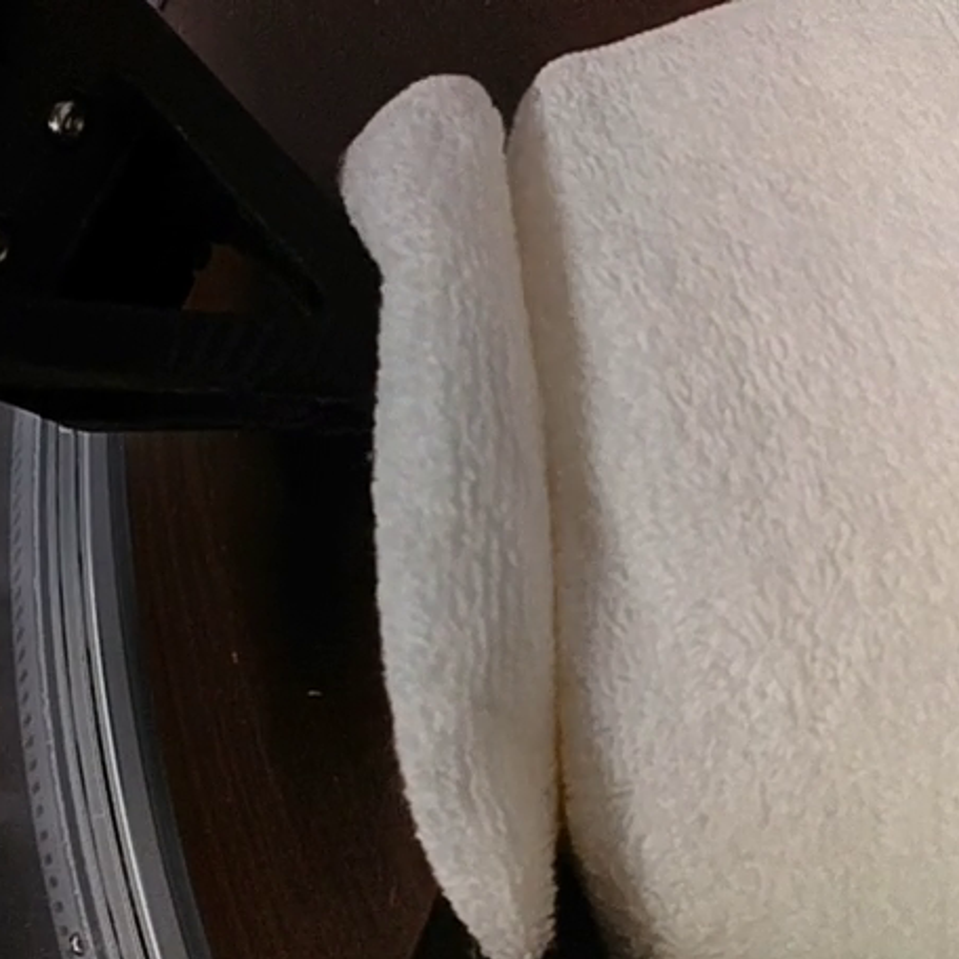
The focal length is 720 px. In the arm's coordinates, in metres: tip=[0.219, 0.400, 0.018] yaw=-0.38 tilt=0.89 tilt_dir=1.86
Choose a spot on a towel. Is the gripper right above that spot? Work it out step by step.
Towel: pixel (791, 289)
Spot straight below the gripper: (544, 870)
Error right in the image: about 0.046 m
Error up in the image: about 0.078 m
Image right, in the arm's axes = (cos(yaw), sin(yaw)) = (cos(-0.38), sin(-0.38)) = (0.929, -0.371)
Image up, in the arm's axes = (-sin(yaw), cos(yaw)) = (0.371, 0.929)
Move = error right * image right + error up * image up = 0.046 * (0.929, -0.371) + 0.078 * (0.371, 0.929) = (0.072, 0.055) m
Target = tip + move = (0.219, 0.400) + (0.072, 0.055) = (0.291, 0.455) m
Length of the move = sqrt(0.072^2 + 0.055^2) = 0.091 m
Lined up (within 0.02 m)? 0.091 >= 0.02, so no
